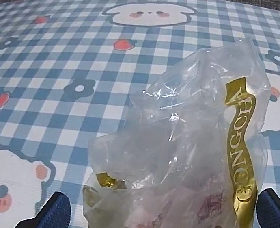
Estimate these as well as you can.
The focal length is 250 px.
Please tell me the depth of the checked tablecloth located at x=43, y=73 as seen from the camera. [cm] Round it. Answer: 24 centimeters.
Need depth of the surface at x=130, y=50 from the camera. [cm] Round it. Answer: 26 centimeters.
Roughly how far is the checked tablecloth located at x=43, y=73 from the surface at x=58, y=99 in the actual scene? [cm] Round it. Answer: 5 centimeters.
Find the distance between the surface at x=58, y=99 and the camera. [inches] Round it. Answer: 9 inches.
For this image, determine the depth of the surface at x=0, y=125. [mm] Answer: 200 millimeters.
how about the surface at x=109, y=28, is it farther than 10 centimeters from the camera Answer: Yes.
